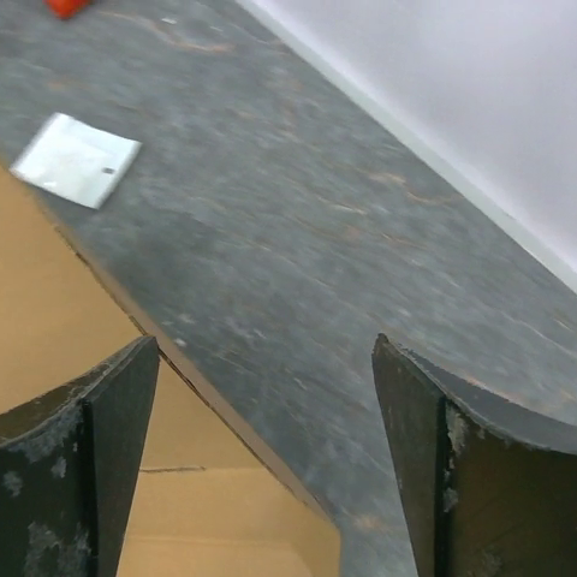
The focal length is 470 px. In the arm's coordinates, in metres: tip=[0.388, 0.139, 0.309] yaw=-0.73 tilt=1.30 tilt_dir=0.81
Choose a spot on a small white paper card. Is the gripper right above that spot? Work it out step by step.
Small white paper card: pixel (76, 161)
Spot straight below the gripper: (236, 442)
Error right in the picture ≈ -0.179 m
Error up in the picture ≈ 0.290 m
Picture right, in the arm's axes = (cos(yaw), sin(yaw)) = (cos(-0.73), sin(-0.73)) = (0.745, -0.667)
Picture up, in the arm's axes = (-sin(yaw), cos(yaw)) = (0.667, 0.745)
Move = error right × picture right + error up × picture up = -0.179 × (0.745, -0.667) + 0.290 × (0.667, 0.745) = (0.060, 0.335) m
Target = tip + move = (0.388, 0.139) + (0.060, 0.335) = (0.448, 0.474) m
Length of the move = √(0.060² + 0.335²) = 0.340 m
Lined up (within 0.02 m)? 0.340 ≥ 0.02, so no
